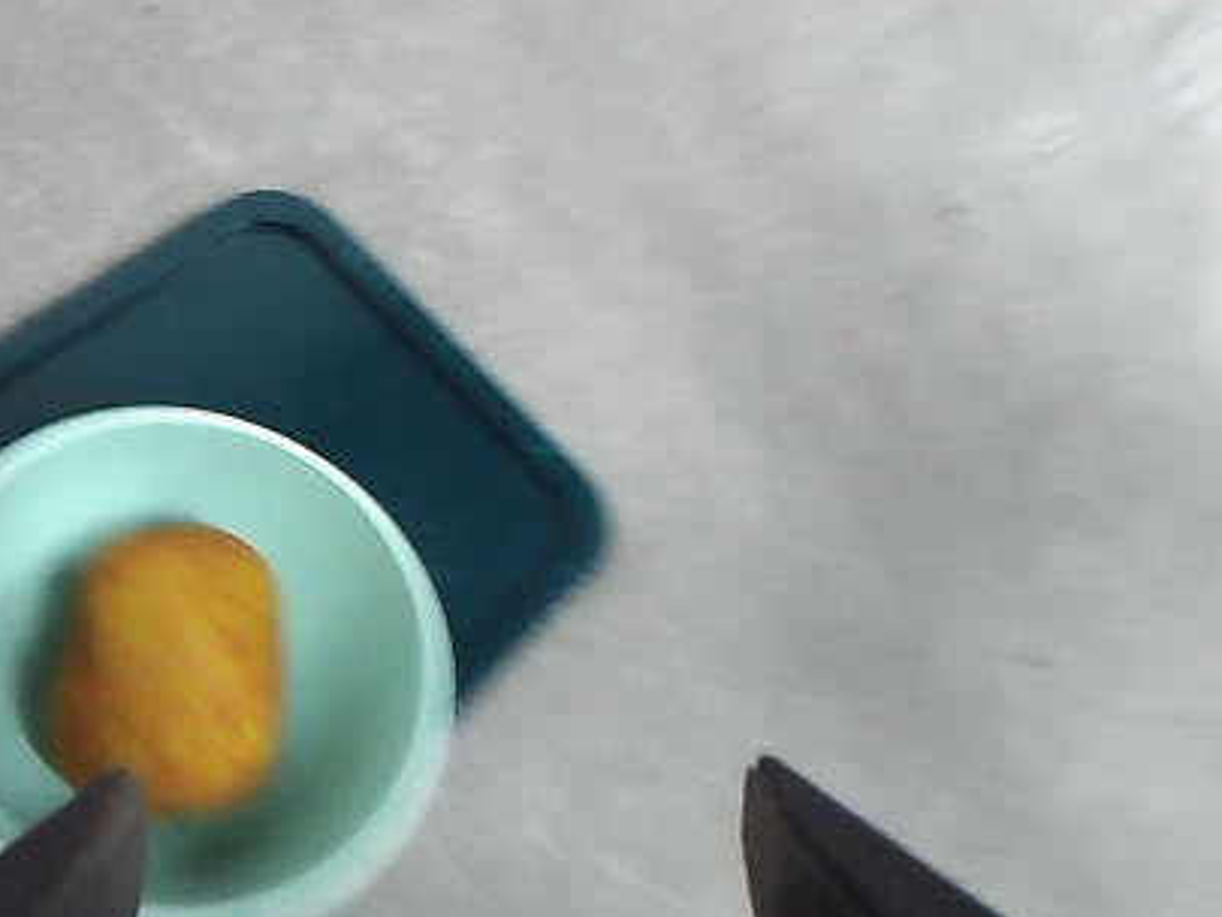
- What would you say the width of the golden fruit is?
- ~0.055 m
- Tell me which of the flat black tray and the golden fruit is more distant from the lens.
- The flat black tray
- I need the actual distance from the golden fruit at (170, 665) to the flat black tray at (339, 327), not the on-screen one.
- ~0.150 m
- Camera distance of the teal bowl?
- ~0.353 m
